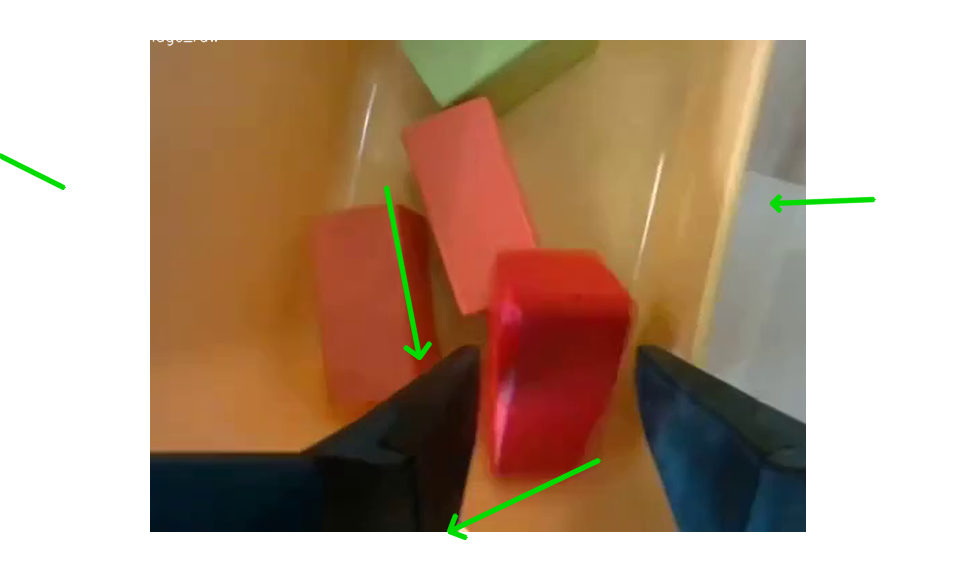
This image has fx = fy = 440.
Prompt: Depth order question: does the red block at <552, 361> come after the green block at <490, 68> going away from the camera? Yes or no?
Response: No.

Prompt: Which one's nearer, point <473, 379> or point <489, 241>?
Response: Point <473, 379>.

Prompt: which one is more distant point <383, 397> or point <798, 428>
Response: Point <383, 397>.

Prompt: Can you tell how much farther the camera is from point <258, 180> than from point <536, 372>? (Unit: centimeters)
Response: 4.0 centimeters.

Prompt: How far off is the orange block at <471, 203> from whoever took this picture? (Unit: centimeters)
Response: 12.8 centimeters.

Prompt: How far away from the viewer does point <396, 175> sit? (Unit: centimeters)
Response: 16.4 centimeters.

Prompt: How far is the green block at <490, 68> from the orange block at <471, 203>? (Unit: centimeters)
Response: 4.0 centimeters.

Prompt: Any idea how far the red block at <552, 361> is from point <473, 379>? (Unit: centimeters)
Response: 1.8 centimeters.

